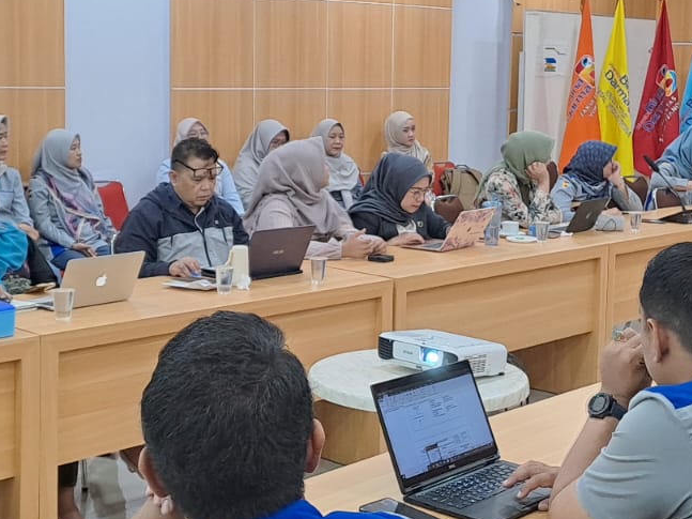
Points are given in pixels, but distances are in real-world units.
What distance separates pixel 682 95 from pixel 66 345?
24.9 ft

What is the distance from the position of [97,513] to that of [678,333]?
267 centimetres

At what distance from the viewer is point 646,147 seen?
31.8 ft

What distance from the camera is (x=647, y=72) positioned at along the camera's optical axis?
385 inches

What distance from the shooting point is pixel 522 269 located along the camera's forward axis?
16.2 ft

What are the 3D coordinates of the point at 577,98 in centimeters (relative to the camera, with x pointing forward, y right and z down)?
(921, 182, -127)

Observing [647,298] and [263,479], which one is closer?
[263,479]

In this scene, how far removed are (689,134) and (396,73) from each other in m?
2.10

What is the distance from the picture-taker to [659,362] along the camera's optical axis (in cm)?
198

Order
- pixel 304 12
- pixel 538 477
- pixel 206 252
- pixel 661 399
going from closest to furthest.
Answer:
pixel 661 399
pixel 538 477
pixel 206 252
pixel 304 12

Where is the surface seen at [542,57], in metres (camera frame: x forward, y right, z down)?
(9.10, 1.54, -1.58)

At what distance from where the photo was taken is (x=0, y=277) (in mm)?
4484

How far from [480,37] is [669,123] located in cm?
178

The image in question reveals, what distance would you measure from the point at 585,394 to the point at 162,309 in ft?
4.69

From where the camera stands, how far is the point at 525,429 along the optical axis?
271 centimetres

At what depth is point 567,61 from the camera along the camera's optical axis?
30.5 feet

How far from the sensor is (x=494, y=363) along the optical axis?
3.26 metres

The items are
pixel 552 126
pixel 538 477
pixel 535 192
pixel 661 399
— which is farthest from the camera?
pixel 552 126

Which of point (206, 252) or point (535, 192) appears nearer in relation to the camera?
point (206, 252)

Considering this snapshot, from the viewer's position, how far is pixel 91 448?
3.62 meters

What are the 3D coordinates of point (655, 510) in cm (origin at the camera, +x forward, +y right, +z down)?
(183, 48, 39)

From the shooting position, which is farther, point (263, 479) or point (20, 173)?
point (20, 173)

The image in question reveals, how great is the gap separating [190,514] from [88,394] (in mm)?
2307
